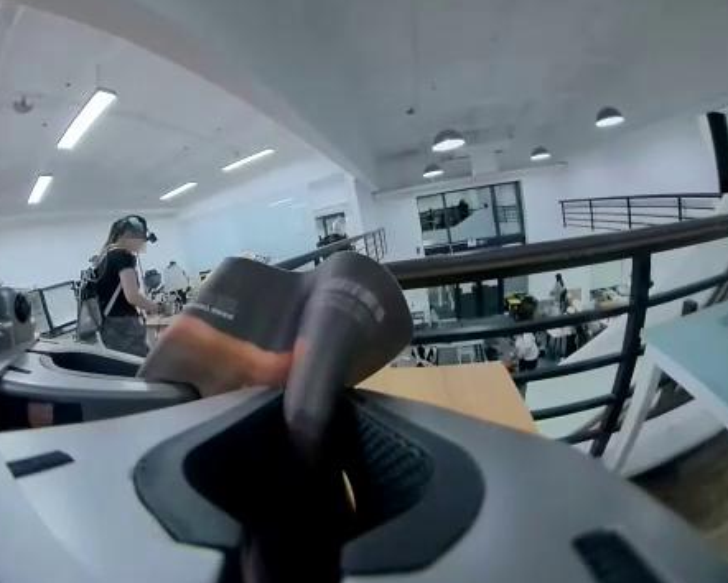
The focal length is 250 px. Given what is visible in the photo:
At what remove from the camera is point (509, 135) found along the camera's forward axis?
5.19 m

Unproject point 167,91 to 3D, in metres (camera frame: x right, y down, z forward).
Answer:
(-2.455, -2.628, 1.968)

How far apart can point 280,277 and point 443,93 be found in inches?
198.71

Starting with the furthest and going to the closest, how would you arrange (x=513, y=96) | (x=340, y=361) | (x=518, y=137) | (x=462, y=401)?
(x=518, y=137)
(x=513, y=96)
(x=462, y=401)
(x=340, y=361)

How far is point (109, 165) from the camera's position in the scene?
282.0 centimetres

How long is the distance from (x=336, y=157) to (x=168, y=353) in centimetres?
359.9

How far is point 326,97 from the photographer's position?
2.50m

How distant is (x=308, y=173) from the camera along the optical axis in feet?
15.44

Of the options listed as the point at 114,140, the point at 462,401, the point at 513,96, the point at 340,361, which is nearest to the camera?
the point at 340,361

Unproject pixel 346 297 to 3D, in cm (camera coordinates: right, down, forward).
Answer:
(-0.8, 0.3, 11.7)

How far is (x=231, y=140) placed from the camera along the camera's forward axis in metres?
3.77

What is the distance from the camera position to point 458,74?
3.09 meters

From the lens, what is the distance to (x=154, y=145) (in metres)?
2.97

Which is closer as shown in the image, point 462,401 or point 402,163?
point 462,401

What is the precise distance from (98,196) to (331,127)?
5.52 meters

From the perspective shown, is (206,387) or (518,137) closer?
(206,387)

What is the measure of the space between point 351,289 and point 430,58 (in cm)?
426.7

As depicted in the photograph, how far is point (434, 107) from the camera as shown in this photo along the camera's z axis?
400.5 cm

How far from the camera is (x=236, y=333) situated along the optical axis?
0.13m

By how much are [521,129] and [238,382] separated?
7036mm

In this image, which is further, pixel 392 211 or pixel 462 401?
pixel 392 211

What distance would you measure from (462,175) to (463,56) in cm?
360.7

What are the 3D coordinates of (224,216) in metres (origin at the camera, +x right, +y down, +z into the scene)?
(-3.153, -1.713, 4.912)
